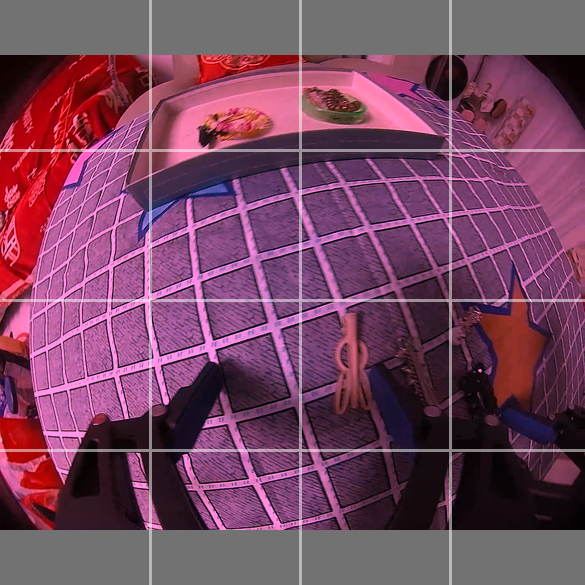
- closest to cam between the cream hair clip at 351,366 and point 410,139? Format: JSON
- {"estimate": "cream hair clip at 351,366"}
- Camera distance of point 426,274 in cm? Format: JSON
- {"estimate_cm": 13.5}
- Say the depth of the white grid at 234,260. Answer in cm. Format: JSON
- {"estimate_cm": 13.6}
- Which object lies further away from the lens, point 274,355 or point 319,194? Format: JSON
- {"estimate": "point 319,194"}
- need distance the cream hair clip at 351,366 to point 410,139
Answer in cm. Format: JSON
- {"estimate_cm": 19.7}
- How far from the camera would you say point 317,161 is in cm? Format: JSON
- {"estimate_cm": 15.8}
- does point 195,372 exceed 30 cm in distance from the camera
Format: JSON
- {"estimate": false}
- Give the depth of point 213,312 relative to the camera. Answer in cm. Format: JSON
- {"estimate_cm": 12.7}
